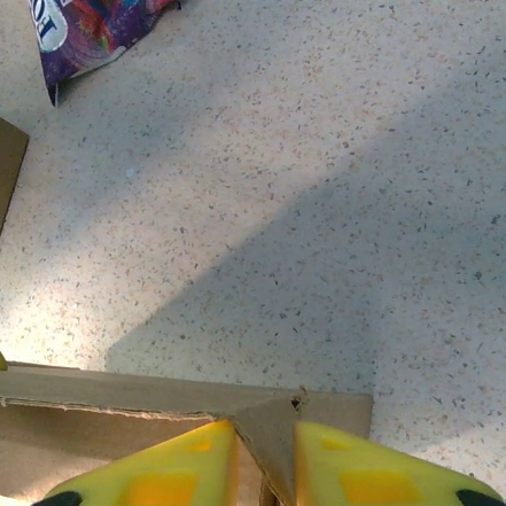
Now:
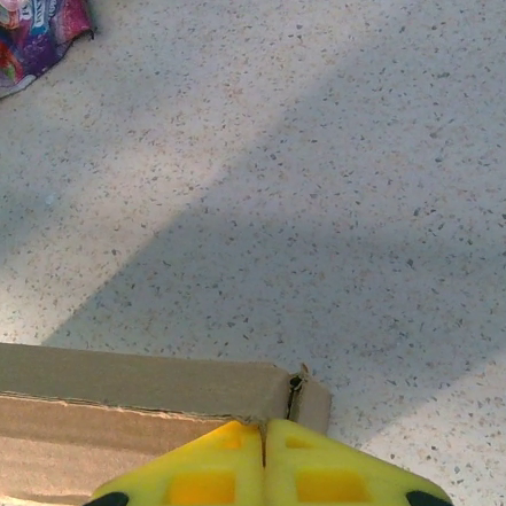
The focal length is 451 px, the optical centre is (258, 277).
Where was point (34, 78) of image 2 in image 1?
[125, 49]
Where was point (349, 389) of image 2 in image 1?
[391, 399]
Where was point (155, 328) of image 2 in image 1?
[212, 309]
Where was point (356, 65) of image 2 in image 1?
[451, 43]
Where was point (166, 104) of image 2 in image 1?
[245, 81]
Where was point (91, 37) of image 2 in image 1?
[178, 7]
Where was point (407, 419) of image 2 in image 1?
[448, 440]
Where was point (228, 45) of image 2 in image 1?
[314, 16]
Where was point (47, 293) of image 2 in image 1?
[121, 262]
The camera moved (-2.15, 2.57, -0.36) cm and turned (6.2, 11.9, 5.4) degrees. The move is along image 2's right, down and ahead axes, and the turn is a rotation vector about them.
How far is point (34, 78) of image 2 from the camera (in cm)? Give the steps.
Same point in image 1: (125, 49)
Lens distortion: small
Corrected for the turn = (125, 49) rotated by (-6.2, -11.9, -5.4) degrees = (4, 108)
Shift in x = 4 - 34 = -30 px
Pixels from centre = 4 - 258 = -254 px
Depth = (focal length × move right - pixels from centre × move ahead) / shift = (451 × (-2.15) - (-254) × (-0.36)) / (-30) = (-969.65 - 91.44) / (-30) = -1061.09 / (-30) = 35.4 cm
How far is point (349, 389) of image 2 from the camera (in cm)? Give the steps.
Same point in image 1: (391, 399)
Lens distortion: small
Corrected for the turn = (391, 399) rotated by (-6.2, -11.9, -5.4) degrees = (309, 438)
Shift in y = 438 - 389 = 49 px
Pixels from centre = 438 - 277 = 161 px
Depth = (focal length × move down - pixels from centre × move ahead) / shift = (451 × 2.57 - 161 × (-0.36)) / 49 = (1159.07 - (-57.96)) / 49 = 1217.03 / 49 = 24.8 cm
